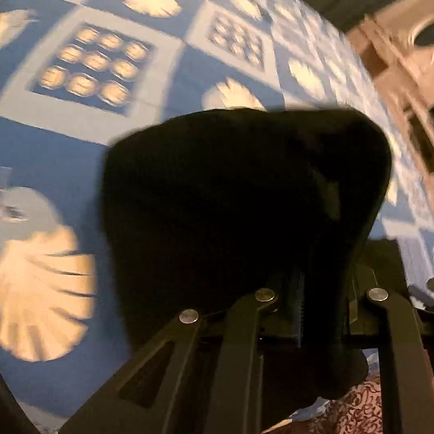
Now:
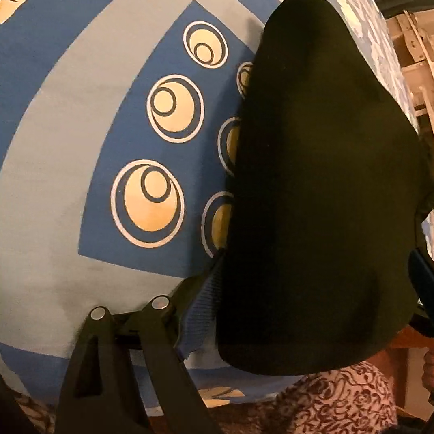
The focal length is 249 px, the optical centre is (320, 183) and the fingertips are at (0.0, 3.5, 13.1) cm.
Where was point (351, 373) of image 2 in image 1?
[371, 384]
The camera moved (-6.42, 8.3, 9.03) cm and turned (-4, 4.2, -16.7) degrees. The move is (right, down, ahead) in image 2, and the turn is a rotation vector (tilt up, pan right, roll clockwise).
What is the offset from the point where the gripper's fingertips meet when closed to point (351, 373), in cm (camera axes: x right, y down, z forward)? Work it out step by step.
In image 1: (371, 384)
Lens distortion: too large to triangulate
Estimated depth ≈ 21.0 cm
Right of the camera ≈ 3.3 cm
Down from the camera ≈ 20.5 cm
From the fingertips = (right, down, depth) - fingertips = (3.3, 20.5, 21.0) - (0.0, 3.5, 13.1) = (3.3, 17.0, 7.9) cm
Between the fingers? no
